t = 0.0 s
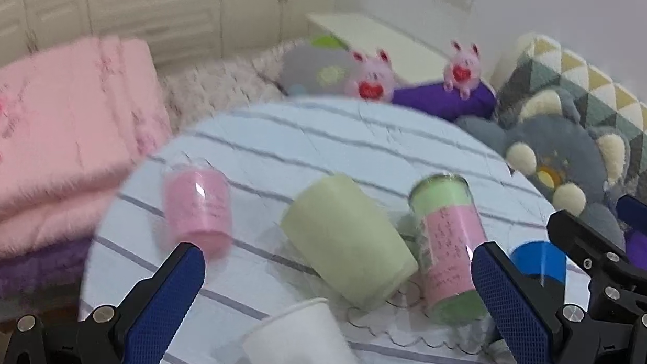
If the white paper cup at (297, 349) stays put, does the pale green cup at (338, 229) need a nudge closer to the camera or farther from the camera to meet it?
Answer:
Closer.
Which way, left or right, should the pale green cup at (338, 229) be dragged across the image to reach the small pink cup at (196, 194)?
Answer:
Left.
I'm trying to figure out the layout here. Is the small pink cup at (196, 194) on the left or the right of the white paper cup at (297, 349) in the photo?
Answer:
Left.
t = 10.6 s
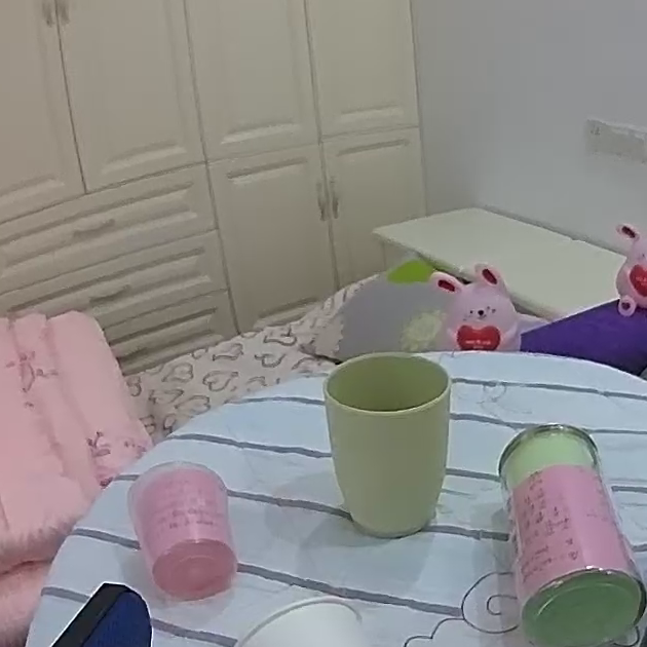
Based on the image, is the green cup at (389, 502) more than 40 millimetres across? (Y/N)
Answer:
Y.
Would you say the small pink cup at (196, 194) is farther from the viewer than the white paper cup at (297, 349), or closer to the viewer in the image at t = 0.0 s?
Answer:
Farther.
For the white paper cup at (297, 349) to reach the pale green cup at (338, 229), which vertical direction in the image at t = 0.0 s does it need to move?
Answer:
Up.
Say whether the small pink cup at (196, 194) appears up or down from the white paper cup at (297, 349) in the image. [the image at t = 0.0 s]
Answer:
Up.
